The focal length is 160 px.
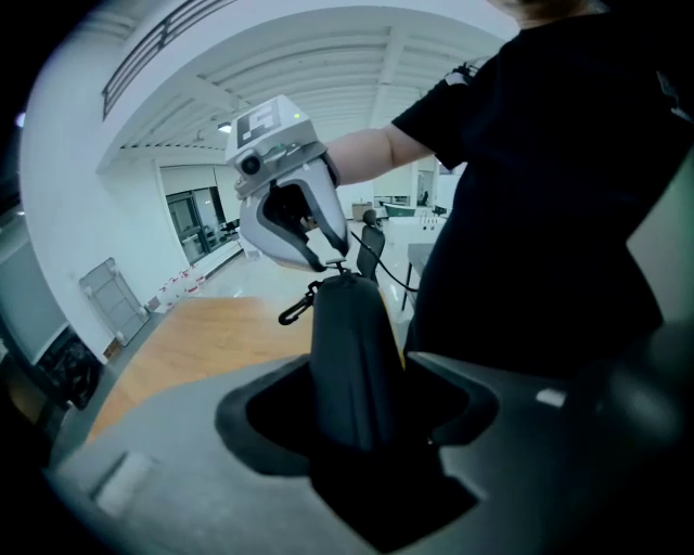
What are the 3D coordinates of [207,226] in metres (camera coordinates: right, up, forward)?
(-3.347, 1.127, 2.922)

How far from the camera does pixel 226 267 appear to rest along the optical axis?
3039 mm

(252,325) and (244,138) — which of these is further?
(252,325)

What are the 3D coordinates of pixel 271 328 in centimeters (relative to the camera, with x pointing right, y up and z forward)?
(-24.9, -16.3, 45.1)

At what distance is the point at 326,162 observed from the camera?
0.139 metres

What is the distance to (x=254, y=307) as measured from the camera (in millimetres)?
533

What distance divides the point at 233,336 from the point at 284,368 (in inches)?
19.39

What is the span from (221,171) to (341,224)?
193.63 inches

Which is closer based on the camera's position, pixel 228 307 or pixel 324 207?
pixel 324 207

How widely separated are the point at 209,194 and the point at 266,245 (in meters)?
4.659

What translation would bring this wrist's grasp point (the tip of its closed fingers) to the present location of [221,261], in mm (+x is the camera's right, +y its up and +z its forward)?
(-2842, 342, 2832)

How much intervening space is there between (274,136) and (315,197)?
0.075m

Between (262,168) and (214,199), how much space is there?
463.7cm

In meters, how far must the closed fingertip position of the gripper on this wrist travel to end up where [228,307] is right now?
0.657

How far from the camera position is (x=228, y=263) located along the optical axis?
3152 millimetres

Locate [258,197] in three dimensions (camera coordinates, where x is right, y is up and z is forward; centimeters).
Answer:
(-8.4, 6.8, 12.4)

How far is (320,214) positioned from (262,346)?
44.0cm

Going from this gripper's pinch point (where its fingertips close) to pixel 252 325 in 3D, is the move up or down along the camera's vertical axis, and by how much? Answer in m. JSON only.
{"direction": "down", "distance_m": 0.108}

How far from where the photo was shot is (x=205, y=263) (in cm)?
252.8

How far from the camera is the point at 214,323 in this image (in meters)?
0.466

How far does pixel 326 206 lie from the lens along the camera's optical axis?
0.108 m

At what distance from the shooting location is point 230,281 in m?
2.574

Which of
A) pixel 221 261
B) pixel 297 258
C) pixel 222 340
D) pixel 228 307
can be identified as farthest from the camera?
pixel 221 261

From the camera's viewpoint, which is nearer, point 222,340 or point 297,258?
point 297,258

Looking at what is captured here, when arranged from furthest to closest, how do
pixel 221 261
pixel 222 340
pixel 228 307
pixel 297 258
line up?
1. pixel 221 261
2. pixel 228 307
3. pixel 222 340
4. pixel 297 258

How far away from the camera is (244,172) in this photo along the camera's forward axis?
11.5 centimetres
